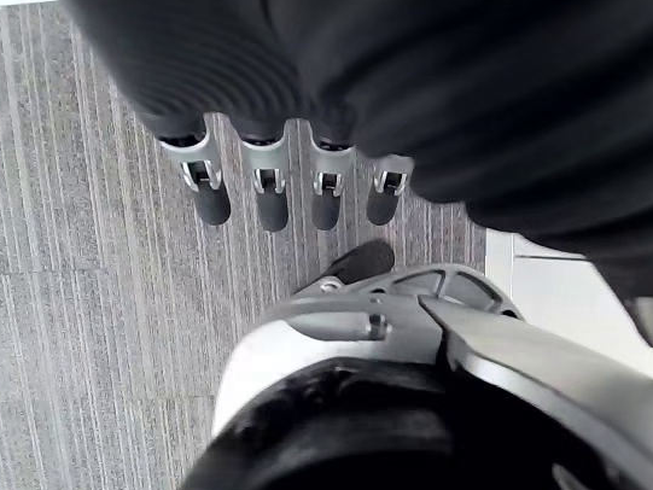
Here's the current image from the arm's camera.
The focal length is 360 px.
Find the distance between the point at (532, 388) and the point at (559, 197).
A: 1.6 inches
B: 7.5 inches
C: 16.4 inches
D: 3.4 inches
A
Depth check: is the point at (134, 208) in front of the point at (532, 388) from the camera's point of view?
A: Yes
B: No
B
If I drew a straight line from the point at (449, 333) to the point at (4, 227), how long would it be?
A: 51.6 inches
B: 26.6 inches
B
How much further from the camera does the point at (4, 227) appear to be than the point at (628, 374)?
A: 18.9 inches
B: 11.8 inches
A
Which is closer to where the photo was taken from, the point at (449, 333) or the point at (438, 421)?
A: the point at (438, 421)
B: the point at (449, 333)
A
